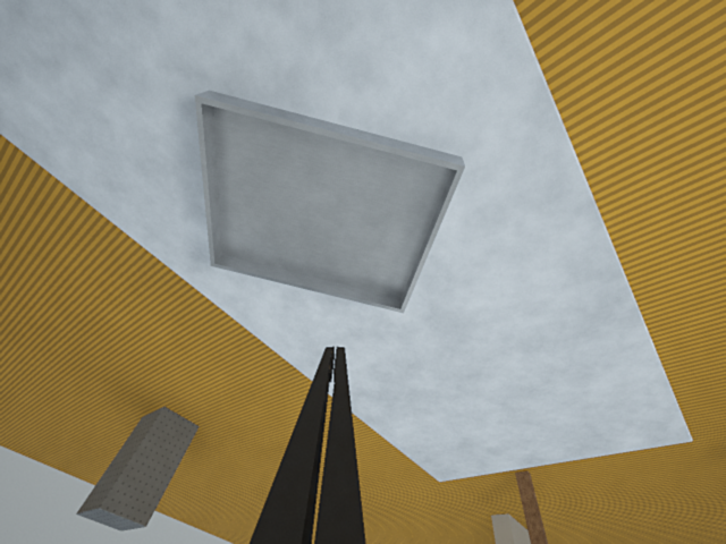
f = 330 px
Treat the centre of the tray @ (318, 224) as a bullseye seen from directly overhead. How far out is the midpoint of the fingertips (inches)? 4.4
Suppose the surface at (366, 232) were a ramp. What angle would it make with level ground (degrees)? 0
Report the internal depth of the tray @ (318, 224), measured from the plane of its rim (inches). 0.9
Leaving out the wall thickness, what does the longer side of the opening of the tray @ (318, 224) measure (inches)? 10.5
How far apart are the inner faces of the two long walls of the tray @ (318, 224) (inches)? 8.1
